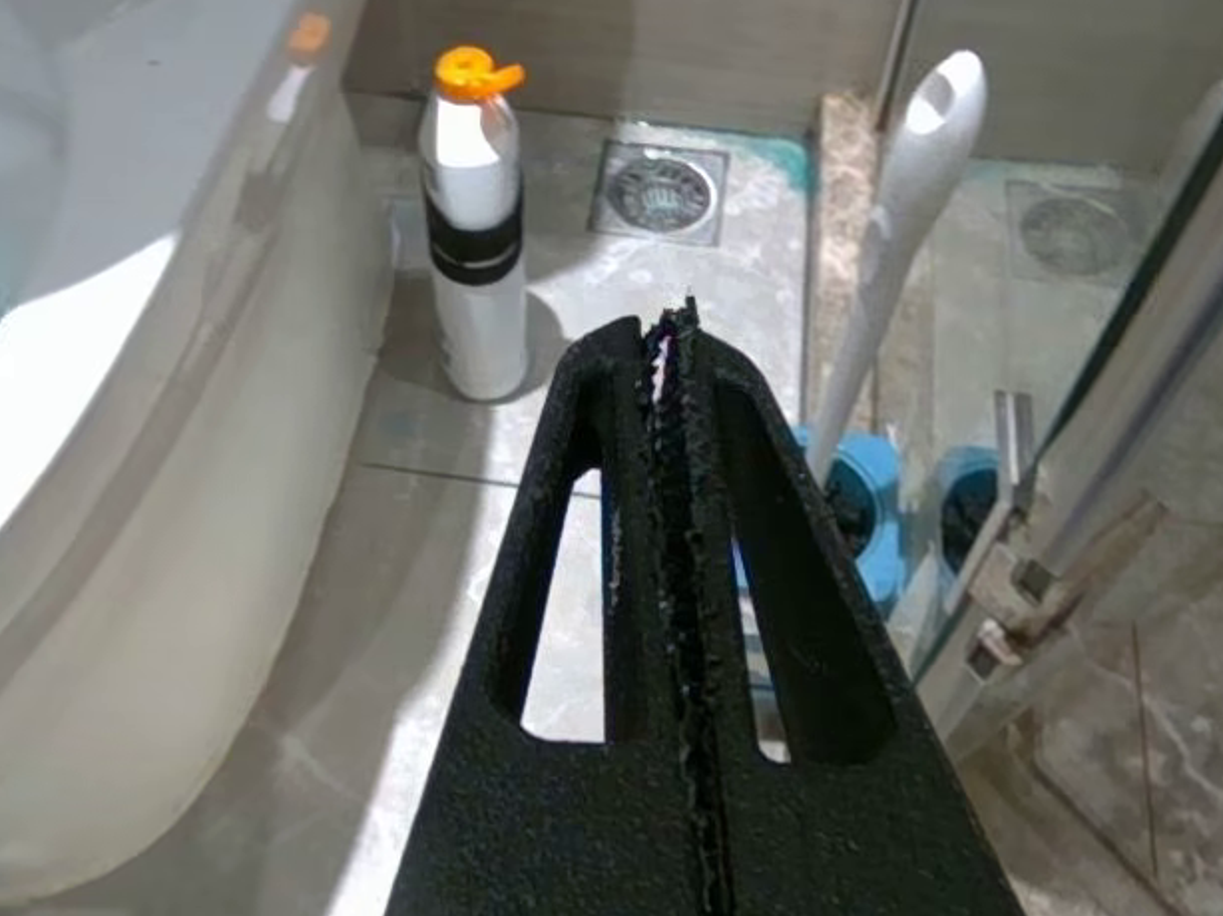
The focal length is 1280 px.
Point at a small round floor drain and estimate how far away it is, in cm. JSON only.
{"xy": [656, 190], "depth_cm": 97.1}
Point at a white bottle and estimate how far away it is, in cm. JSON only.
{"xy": [471, 124], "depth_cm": 68.6}
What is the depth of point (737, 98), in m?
0.976
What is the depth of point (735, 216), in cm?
95.6
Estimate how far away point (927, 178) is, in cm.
42.3
